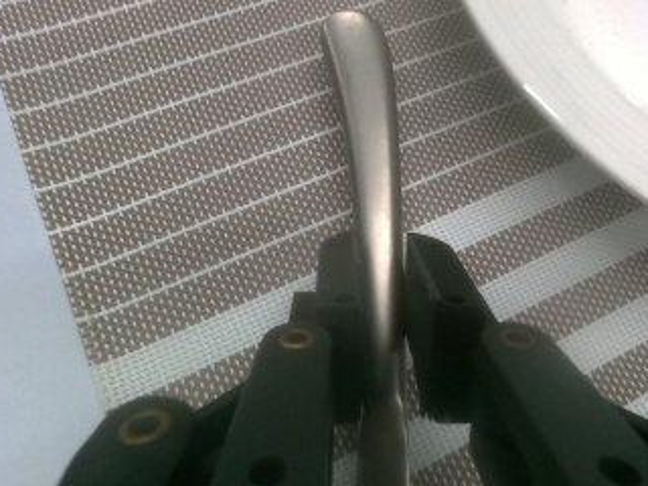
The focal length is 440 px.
(1) Calculate the distance from the point at column 600, row 39 to the point at column 497, row 215. (Unit: centimetres) Format: JSON
Solution: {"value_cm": 7.0}
(2) At what distance from the camera does the point at column 624, row 84 appear (centimetres)? Format: JSON
Solution: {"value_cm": 13.5}
(3) What's the 3D distance the point at column 41, row 223 to the point at column 385, row 146 (centimetres)? Format: JSON
Solution: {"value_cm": 9.3}
(4) Checking: how far is the point at column 33, row 140 from my camera right now (centimetres)? Format: JSON
Solution: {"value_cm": 12.6}
(5) How far is the point at column 600, row 39 from where the picture was taken (centimetres)? Format: JSON
Solution: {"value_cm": 13.8}
(6) How far does the camera sit from the point at column 385, row 146 (centimetres)? Format: JSON
Solution: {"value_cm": 10.2}
(7) What's the range from the camera to the point at column 195, row 369 (centimetres)? Format: JSON
Solution: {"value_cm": 11.2}
(8) How far into the scene is the point at column 497, row 215, counting from the camera (centimetres)? Format: JSON
Solution: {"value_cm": 12.8}
